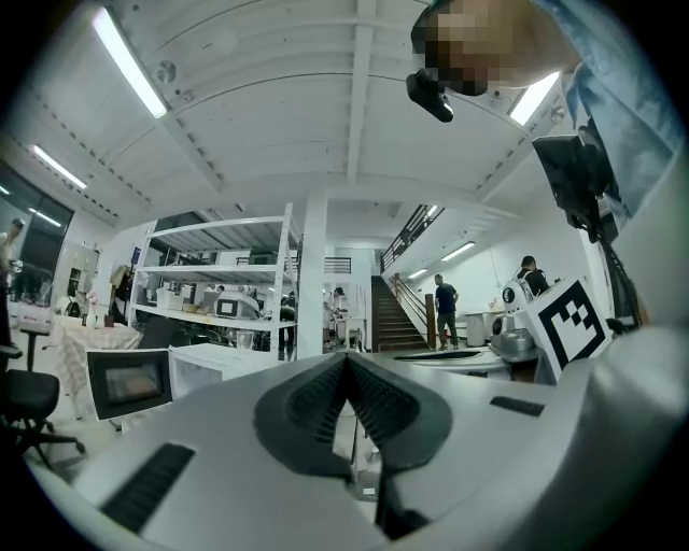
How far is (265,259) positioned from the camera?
134.0cm

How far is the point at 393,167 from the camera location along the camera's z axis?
5.903 feet

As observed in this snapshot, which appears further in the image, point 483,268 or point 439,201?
point 483,268

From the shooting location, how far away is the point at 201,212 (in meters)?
3.47

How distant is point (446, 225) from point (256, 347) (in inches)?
176.40

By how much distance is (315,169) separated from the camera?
1861mm

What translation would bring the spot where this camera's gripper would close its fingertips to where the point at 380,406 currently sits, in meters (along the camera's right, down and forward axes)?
(0.011, 0.016, -0.038)

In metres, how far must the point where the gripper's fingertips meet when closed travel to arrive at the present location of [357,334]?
3.52

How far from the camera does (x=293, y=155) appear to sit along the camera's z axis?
1.63 m

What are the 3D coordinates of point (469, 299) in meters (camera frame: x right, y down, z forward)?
(3.077, 0.595, 3.394)

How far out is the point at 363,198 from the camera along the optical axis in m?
2.06

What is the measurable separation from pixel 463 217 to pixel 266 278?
357.4 cm

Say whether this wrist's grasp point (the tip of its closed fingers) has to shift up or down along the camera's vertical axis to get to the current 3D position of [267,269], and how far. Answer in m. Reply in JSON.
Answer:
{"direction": "up", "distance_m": 0.097}

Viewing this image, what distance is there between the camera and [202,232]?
133.6cm

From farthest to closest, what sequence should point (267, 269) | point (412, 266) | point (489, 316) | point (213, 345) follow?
point (412, 266) > point (489, 316) > point (267, 269) > point (213, 345)

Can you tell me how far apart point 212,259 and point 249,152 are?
16.452ft

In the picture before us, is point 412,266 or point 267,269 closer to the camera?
point 267,269

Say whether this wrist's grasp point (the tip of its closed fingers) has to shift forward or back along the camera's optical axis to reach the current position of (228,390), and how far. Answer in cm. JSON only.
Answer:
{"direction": "back", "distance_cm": 5.3}

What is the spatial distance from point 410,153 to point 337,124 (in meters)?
0.90

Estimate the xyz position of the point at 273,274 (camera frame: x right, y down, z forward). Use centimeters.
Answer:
(-63.6, -0.5, 139.3)

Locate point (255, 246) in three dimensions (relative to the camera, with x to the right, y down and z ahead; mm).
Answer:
(-1051, -339, 1767)

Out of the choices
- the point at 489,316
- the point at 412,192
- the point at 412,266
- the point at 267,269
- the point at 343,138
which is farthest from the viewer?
the point at 412,266

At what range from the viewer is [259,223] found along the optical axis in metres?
1.26

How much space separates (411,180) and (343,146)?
1.04 meters

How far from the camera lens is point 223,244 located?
165.2 centimetres

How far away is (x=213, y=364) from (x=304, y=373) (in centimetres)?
65.0

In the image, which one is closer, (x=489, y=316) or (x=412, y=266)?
(x=489, y=316)
